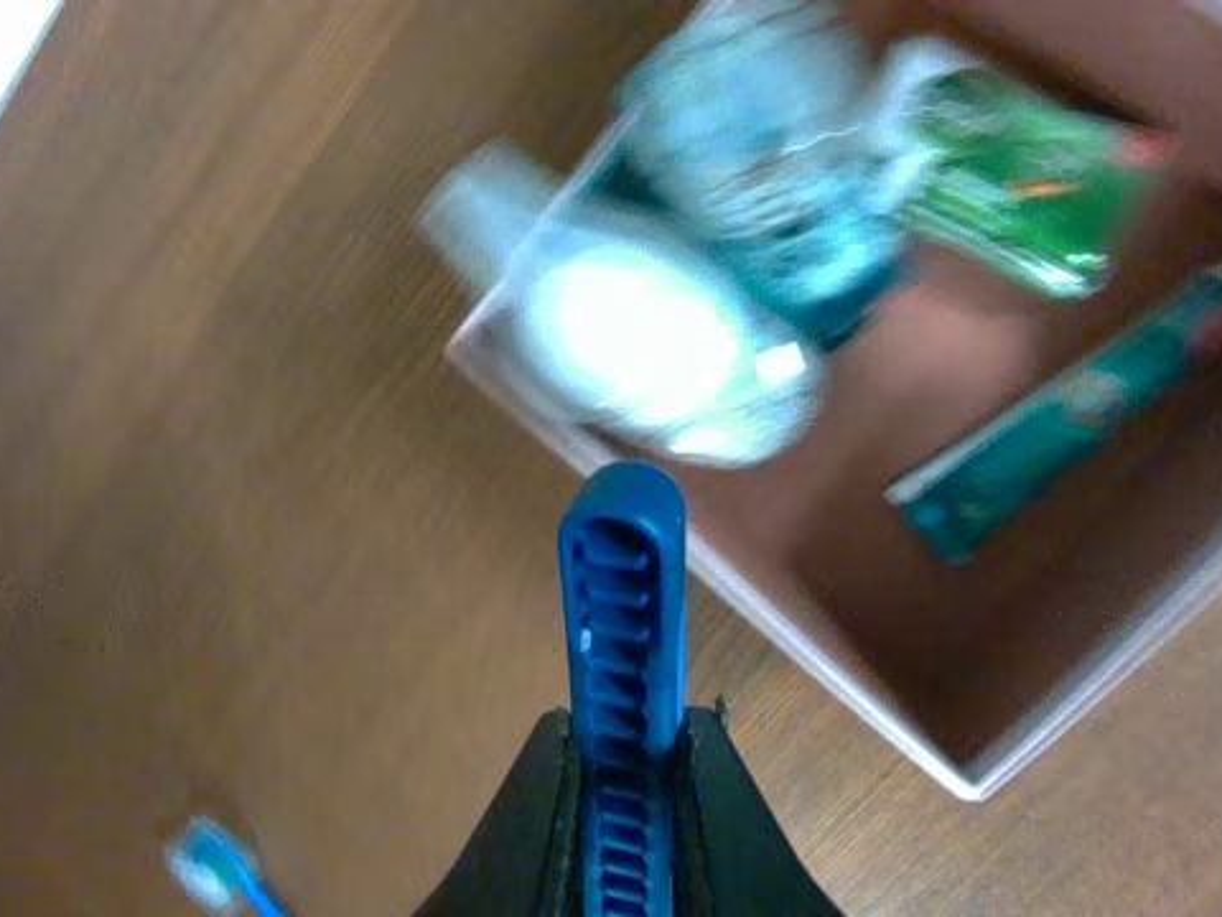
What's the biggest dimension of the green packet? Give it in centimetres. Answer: 8.9 cm.
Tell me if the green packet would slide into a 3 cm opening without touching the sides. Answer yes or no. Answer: No.
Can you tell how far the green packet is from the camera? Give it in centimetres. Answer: 26.0 cm.
